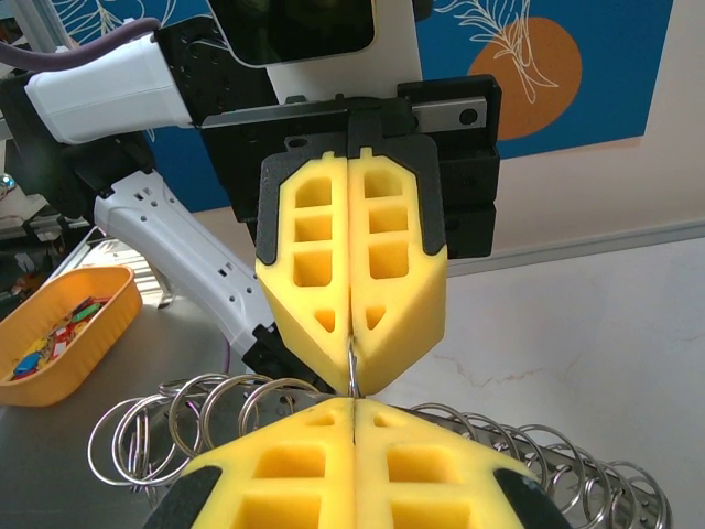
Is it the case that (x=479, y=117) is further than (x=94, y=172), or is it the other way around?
(x=94, y=172)

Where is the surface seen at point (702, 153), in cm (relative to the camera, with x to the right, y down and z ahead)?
(55.3, -17.4, 67.4)

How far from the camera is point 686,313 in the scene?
0.53m

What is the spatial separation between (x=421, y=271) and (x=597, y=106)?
2.162 ft

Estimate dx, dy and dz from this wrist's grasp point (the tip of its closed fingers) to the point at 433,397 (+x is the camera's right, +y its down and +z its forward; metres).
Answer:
(0.093, 0.117, 0.398)

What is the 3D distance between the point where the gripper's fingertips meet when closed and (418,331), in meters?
0.03

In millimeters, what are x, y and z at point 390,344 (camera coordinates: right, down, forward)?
(9, 19, 102)

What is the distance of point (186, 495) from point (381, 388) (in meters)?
0.06

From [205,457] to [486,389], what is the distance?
18.43 inches

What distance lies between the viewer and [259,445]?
2.77 inches

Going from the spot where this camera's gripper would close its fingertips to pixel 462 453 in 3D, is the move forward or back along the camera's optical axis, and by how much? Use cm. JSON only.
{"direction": "back", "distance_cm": 2.5}

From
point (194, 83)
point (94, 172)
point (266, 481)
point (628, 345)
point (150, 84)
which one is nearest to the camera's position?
point (266, 481)

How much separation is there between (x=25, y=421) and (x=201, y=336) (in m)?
0.24

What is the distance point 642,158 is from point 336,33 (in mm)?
728

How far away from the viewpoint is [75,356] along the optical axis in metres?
0.57

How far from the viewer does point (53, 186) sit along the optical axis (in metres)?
0.37

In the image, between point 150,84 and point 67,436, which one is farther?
point 67,436

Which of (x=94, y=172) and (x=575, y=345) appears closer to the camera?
(x=94, y=172)

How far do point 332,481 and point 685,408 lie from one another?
0.51 m

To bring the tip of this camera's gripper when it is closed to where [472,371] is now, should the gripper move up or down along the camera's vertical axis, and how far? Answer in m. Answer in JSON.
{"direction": "down", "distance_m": 0.093}

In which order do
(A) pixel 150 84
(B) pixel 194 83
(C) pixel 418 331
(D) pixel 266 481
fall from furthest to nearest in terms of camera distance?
1. (A) pixel 150 84
2. (B) pixel 194 83
3. (C) pixel 418 331
4. (D) pixel 266 481

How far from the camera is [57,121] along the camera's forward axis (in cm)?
33.9

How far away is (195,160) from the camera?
661 mm

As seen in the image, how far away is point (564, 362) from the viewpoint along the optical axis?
1.638 ft

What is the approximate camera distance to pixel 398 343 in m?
0.10

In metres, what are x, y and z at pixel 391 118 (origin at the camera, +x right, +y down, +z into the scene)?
(0.013, -0.046, 0.137)

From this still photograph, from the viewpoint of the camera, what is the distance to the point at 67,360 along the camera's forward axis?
559 mm
